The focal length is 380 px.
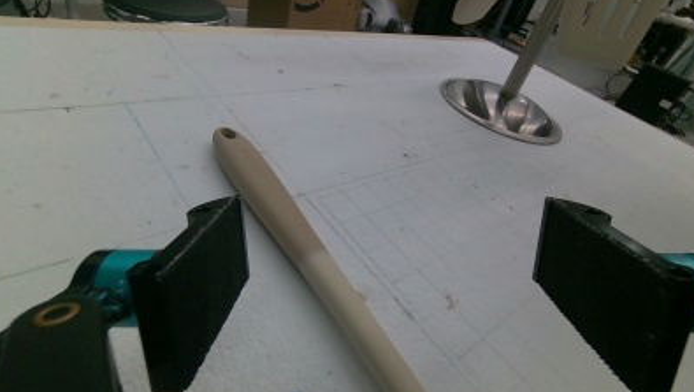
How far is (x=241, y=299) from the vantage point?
0.560 feet

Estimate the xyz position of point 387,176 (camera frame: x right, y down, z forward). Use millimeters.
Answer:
(29, -14, 275)

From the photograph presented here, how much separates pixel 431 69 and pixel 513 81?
0.111m

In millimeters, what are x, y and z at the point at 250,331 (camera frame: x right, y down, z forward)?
(-41, 57, 160)

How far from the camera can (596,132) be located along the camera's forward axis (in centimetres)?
47.4

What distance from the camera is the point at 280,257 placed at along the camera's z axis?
19.5 cm

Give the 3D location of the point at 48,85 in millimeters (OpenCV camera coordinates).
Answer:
(-199, -74, 257)

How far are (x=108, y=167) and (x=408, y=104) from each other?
271 millimetres

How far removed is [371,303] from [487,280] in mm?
77

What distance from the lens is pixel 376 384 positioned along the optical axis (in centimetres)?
15.5

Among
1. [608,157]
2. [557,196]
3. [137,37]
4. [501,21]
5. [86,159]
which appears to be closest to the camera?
[86,159]

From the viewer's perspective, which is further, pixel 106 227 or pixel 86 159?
pixel 86 159

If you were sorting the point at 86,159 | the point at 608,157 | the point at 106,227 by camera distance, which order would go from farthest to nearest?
the point at 608,157 → the point at 86,159 → the point at 106,227

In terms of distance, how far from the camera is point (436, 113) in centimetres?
38.6

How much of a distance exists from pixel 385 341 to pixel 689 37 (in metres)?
4.238

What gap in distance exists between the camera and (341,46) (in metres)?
0.473

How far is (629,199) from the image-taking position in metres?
0.351

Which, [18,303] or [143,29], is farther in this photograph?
[143,29]

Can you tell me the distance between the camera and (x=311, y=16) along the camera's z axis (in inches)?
70.60

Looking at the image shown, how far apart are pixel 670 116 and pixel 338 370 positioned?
3284 millimetres

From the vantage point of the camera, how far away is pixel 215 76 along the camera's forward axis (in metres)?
0.326

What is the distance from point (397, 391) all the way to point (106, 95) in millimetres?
264

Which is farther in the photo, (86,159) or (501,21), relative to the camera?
(501,21)
